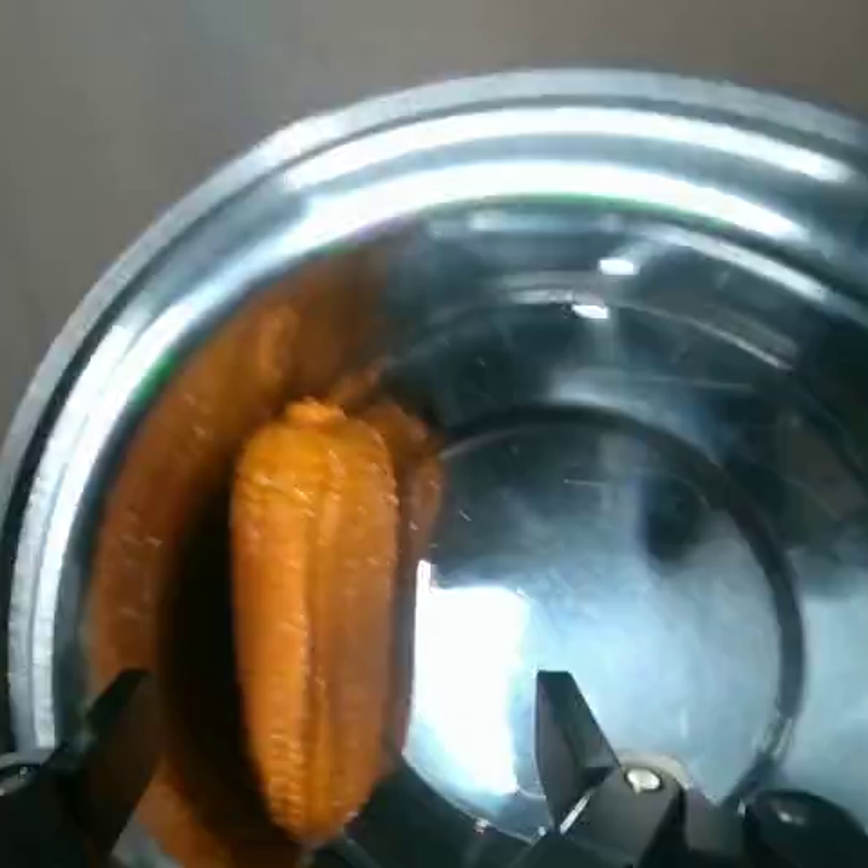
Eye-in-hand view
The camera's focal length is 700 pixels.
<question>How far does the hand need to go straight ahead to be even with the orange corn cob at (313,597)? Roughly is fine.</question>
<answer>about 0.04 m</answer>
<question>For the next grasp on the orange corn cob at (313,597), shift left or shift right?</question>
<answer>left</answer>
